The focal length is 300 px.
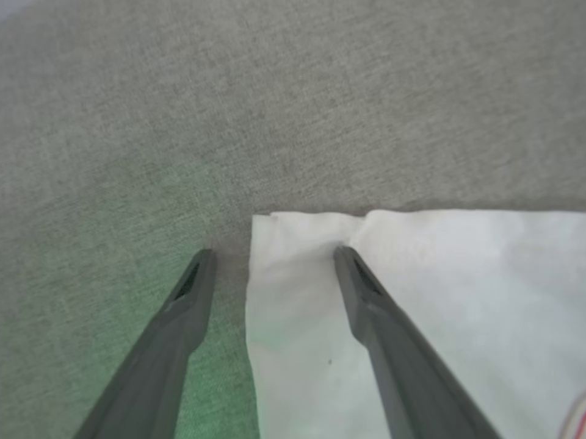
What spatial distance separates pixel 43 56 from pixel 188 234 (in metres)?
0.102

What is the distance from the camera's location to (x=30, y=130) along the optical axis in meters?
0.116

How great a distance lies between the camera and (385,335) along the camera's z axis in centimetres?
7.0

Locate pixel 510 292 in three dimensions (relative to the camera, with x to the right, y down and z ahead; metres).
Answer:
(0.085, 0.029, 0.119)

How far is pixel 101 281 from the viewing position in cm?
11.5

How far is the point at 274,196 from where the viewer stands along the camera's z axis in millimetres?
121

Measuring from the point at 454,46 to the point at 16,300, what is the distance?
0.217 metres

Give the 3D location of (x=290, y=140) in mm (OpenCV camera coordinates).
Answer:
(-1, -33, 122)

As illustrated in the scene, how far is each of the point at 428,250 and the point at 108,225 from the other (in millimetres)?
127

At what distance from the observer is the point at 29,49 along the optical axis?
11.7 centimetres

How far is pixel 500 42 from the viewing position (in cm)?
13.3

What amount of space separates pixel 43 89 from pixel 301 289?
13.8 centimetres

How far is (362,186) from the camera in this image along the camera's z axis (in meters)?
0.124

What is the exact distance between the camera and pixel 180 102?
0.120 metres

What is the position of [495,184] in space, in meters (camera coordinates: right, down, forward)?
(0.086, -0.015, 0.128)

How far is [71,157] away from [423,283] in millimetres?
151

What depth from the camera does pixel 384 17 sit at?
128 mm

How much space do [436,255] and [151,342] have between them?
0.102 meters
